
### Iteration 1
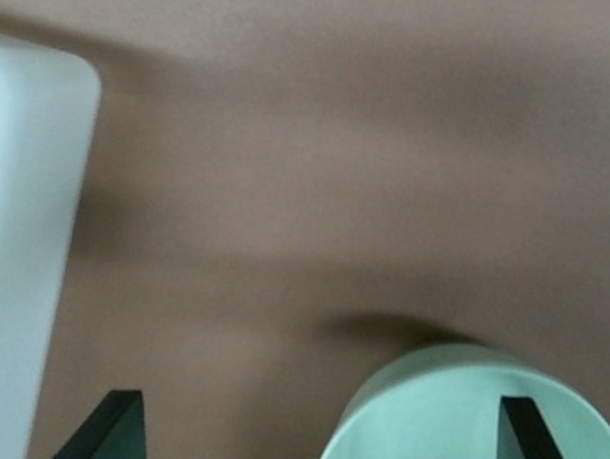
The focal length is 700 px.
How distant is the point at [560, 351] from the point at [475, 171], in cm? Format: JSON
{"answer_cm": 8.5}
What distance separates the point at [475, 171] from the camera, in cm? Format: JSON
{"answer_cm": 26.8}
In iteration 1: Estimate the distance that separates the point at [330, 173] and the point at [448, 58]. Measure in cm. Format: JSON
{"answer_cm": 6.3}

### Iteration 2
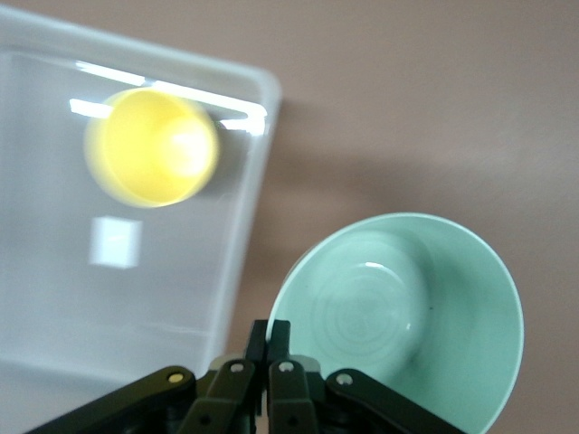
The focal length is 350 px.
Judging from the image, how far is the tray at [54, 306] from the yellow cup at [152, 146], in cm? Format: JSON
{"answer_cm": 18.8}

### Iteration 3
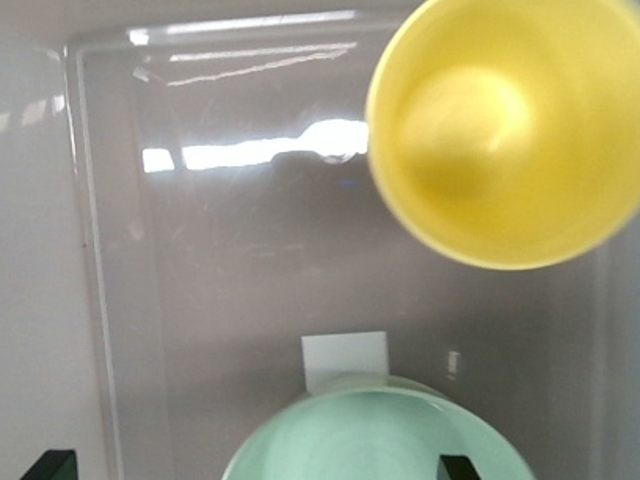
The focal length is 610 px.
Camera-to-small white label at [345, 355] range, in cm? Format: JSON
{"answer_cm": 25.8}
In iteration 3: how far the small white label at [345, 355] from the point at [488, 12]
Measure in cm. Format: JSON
{"answer_cm": 14.4}
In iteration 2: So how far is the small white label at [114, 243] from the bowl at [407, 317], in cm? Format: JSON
{"answer_cm": 26.7}

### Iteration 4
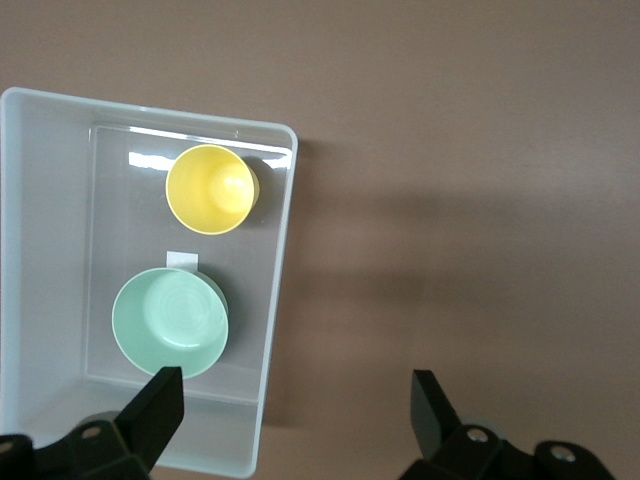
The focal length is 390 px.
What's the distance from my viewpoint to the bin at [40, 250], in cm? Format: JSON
{"answer_cm": 36.9}
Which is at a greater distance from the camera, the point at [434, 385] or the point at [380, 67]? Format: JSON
{"answer": "point at [380, 67]"}
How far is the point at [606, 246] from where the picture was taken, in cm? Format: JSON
{"answer_cm": 41.4}
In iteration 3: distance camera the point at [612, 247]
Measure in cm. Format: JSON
{"answer_cm": 24.6}
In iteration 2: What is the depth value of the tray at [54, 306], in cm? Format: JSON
{"answer_cm": 33.8}
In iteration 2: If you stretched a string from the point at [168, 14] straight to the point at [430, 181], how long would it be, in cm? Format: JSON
{"answer_cm": 27.2}
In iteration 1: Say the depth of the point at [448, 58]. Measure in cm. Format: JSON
{"answer_cm": 25.8}
